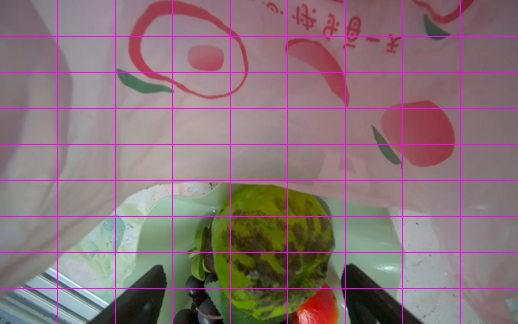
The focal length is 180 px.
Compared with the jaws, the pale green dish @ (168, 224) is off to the left.
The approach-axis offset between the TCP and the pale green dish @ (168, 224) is 4.1 cm.
